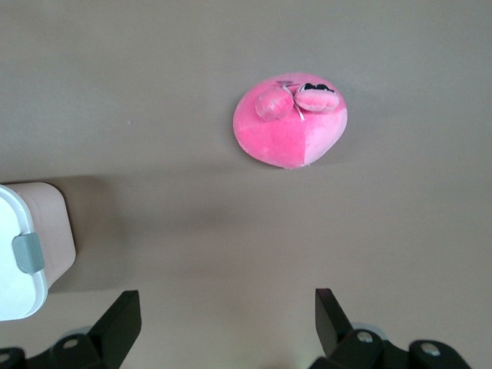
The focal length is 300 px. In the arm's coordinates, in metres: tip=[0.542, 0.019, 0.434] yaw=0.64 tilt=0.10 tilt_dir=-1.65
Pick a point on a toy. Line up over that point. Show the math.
Toy: pixel (289, 119)
Spot straight below the gripper: (254, 174)
Error right in the picture ≈ 0.057 m
Error up in the picture ≈ 0.101 m
Picture right, in the arm's axes = (cos(yaw), sin(yaw)) = (cos(0.64), sin(0.64)) = (0.802, 0.597)
Picture up, in the arm's axes = (-sin(yaw), cos(yaw)) = (-0.597, 0.802)
Move = error right × picture right + error up × picture up = 0.057 × (0.802, 0.597) + 0.101 × (-0.597, 0.802) = (-0.015, 0.115) m
Goal = tip + move = (0.542, 0.019) + (-0.015, 0.115) = (0.527, 0.134) m
Length of the move = √((-0.015)² + 0.115²) = 0.116 m
Lined up before moving (within 0.02 m)? 0.116 ≥ 0.02, so no
